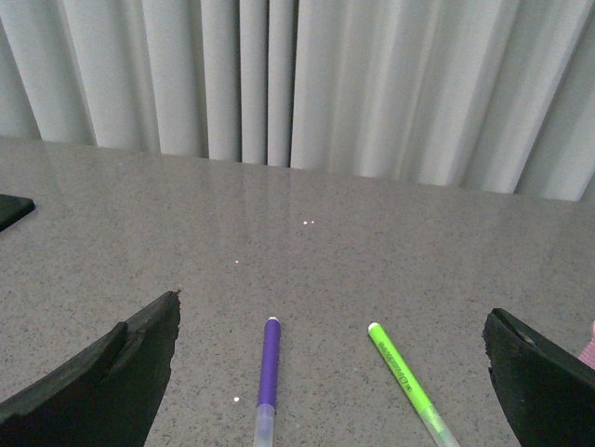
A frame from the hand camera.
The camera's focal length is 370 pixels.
**Question:** Give me the depth of pixel column 190, row 94. (Unit: meters)
**Answer:** The depth is 0.692 m.

**Question:** Who's closer to the camera, pixel column 121, row 392 or pixel column 122, row 183?
**Answer:** Pixel column 121, row 392.

**Question:** Depth estimate for pixel column 273, row 272, please. (Unit: meters)
**Answer:** That's 0.466 m.

**Question:** Of the two, pixel column 237, row 132 and pixel column 525, row 305, which is closest to the camera?
**Answer:** The closer one is pixel column 525, row 305.

**Question:** Need depth of pixel column 281, row 33 from the camera. (Unit: meters)
**Answer:** Around 0.594 m.

**Question:** What's the spatial distance between pixel column 281, row 33 and pixel column 122, row 183? (Unit: meters)
**Answer:** Close to 0.371 m.

